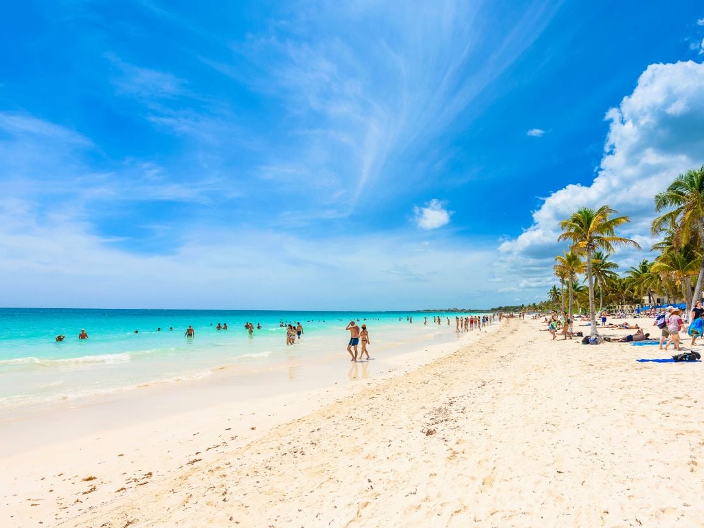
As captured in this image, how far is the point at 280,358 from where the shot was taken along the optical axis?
19641 mm

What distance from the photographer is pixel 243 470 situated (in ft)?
16.9

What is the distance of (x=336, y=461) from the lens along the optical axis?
518cm

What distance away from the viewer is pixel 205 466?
5.51 m

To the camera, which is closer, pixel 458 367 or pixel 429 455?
pixel 429 455

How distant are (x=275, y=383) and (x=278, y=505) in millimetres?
8726

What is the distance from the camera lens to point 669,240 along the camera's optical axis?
31.9 metres

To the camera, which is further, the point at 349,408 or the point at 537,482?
the point at 349,408

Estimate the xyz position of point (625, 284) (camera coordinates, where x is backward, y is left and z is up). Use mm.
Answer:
(-64534, -51756, -3944)

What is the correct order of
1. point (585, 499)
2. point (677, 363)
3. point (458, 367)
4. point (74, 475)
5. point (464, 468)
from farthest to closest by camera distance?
1. point (458, 367)
2. point (677, 363)
3. point (74, 475)
4. point (464, 468)
5. point (585, 499)

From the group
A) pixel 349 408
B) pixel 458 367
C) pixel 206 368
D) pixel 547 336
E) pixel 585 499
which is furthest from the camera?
pixel 547 336

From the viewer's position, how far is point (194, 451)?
629cm

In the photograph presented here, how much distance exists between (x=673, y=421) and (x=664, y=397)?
159 centimetres

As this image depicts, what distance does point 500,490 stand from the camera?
3.95m

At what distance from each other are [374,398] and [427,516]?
18.1 feet

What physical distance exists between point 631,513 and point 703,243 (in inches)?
963

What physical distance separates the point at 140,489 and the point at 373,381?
792cm

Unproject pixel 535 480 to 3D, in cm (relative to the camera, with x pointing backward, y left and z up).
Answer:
(-404, -216, -256)

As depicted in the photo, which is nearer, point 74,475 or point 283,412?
point 74,475

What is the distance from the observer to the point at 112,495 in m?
4.83

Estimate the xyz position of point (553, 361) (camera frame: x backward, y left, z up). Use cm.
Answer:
(-1259, -741, -359)

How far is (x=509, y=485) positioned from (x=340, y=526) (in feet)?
6.56

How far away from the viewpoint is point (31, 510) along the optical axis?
4625 mm
